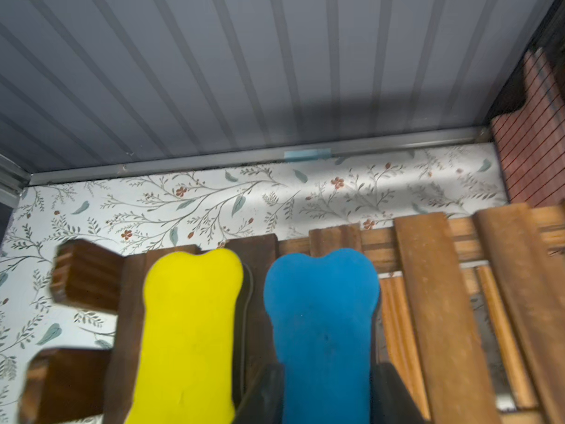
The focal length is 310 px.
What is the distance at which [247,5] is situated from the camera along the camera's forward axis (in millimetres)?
314

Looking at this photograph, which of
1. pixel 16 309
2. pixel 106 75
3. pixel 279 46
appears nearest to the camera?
pixel 279 46

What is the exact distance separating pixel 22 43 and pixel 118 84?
8.9cm

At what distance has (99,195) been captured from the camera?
1.715 ft

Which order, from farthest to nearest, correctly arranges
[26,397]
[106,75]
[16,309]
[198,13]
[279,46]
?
[16,309] > [106,75] > [279,46] > [198,13] > [26,397]

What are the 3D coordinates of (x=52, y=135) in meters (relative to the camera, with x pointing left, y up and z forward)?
(0.336, 0.107, 0.511)

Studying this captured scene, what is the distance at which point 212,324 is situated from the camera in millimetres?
123

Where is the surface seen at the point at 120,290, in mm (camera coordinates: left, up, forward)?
(73, -34, 156)

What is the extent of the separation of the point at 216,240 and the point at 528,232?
15.15 inches

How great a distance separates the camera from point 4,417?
0.424m

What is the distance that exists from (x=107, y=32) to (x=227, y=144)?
0.684 feet

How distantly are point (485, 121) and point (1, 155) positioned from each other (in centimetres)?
76.1

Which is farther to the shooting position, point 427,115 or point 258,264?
point 427,115

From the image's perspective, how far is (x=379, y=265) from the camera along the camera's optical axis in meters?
0.145

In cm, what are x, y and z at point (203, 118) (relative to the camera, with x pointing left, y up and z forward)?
(11.1, 12.7, 46.9)

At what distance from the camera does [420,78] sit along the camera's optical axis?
15.03 inches

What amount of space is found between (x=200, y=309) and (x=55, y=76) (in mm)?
412

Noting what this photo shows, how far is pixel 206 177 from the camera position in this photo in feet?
1.637

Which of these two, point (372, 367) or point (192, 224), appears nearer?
point (372, 367)

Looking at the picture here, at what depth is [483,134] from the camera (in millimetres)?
434

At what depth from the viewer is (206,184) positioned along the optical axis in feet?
1.623

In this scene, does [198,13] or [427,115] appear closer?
[198,13]

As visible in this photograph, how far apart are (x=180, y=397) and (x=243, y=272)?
4.4cm
